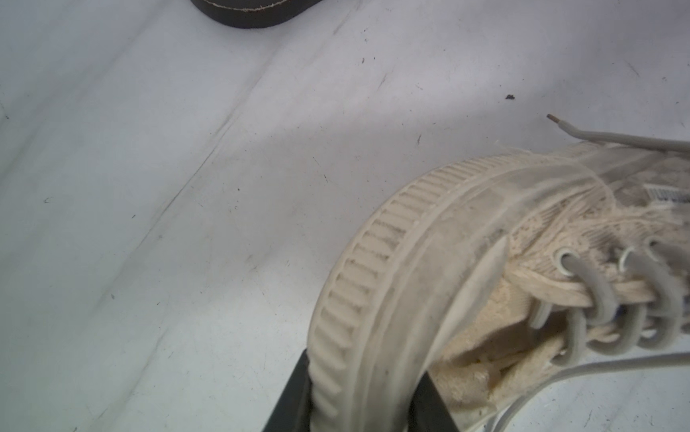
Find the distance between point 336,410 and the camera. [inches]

Estimated at 2.7 in.

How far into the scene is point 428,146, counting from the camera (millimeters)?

195 mm or so.

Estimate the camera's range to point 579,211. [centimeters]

It's about 8.4 cm away.

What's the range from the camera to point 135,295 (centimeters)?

18.4 cm from the camera.

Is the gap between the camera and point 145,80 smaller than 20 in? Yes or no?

yes

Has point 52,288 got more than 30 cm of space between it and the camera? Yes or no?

no

